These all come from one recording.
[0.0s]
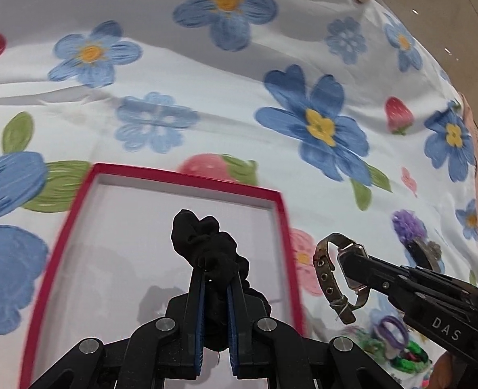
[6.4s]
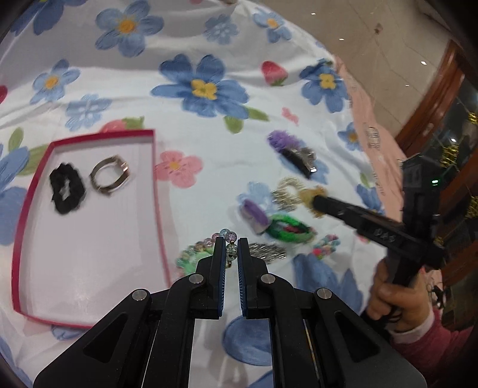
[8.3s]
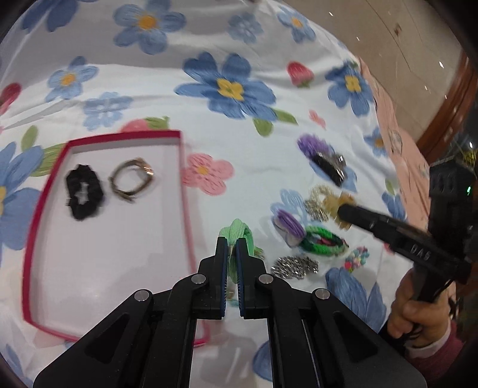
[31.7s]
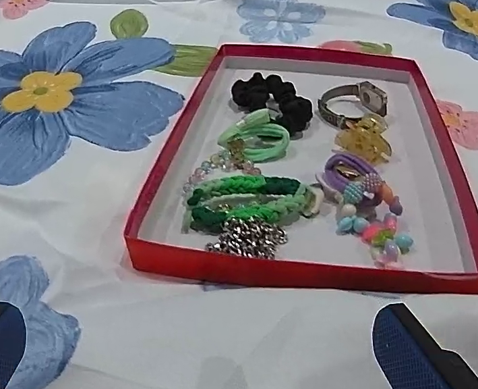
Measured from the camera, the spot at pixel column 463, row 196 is 25.5 cm away.
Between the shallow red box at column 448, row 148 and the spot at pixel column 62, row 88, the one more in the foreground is the shallow red box at column 448, row 148.
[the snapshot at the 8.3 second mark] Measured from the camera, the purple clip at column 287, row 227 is 23.5 cm away.
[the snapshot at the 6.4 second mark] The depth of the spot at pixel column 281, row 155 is 41.0 cm.
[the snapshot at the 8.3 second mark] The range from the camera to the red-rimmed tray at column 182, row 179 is 24.6 cm.
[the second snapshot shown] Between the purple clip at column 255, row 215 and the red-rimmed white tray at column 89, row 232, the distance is 22.6 cm.
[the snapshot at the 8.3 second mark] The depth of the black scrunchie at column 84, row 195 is 18.7 cm.
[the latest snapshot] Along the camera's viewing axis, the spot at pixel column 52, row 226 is 24.7 cm out.
